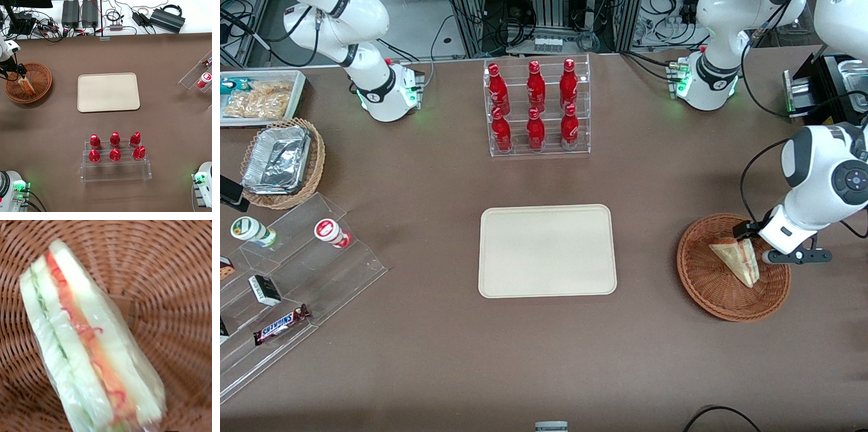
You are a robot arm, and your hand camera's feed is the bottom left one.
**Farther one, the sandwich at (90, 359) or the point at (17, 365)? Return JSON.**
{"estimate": "point at (17, 365)"}

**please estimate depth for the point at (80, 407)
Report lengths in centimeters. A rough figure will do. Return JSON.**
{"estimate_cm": 20}

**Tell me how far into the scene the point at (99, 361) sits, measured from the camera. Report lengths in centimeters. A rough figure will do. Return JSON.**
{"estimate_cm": 20}

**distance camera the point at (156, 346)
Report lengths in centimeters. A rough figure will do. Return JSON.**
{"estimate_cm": 28}

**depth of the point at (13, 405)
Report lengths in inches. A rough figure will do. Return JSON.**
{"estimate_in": 11}

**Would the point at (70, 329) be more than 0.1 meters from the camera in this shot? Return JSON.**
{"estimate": true}

